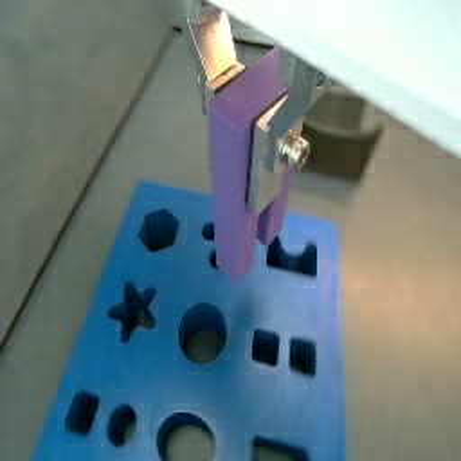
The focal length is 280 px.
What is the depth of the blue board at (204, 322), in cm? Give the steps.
Actual size ≈ 23.2 cm
Edges: (87, 322), (341, 322)
Apparent size = 341 - 87 = 254 px
Depth = focal length * actual size / apparent size = 280 * 23.2 / 254 = 25.6 cm
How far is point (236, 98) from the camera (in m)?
0.13
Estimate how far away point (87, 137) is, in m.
0.40
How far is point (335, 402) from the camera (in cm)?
22.9
